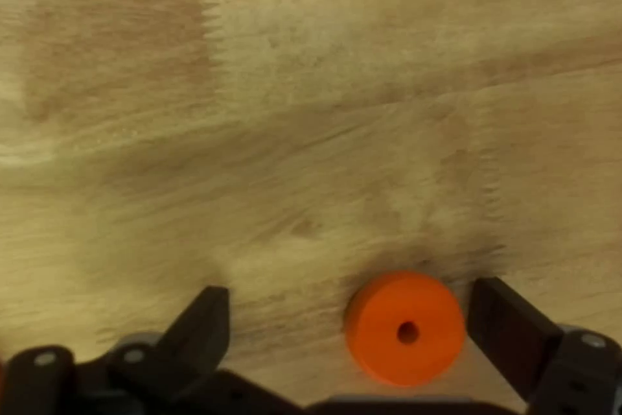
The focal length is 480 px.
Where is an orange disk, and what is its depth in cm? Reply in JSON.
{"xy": [405, 320], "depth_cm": 14.7}
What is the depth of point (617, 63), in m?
0.155
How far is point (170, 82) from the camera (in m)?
0.140
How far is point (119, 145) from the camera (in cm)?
14.0
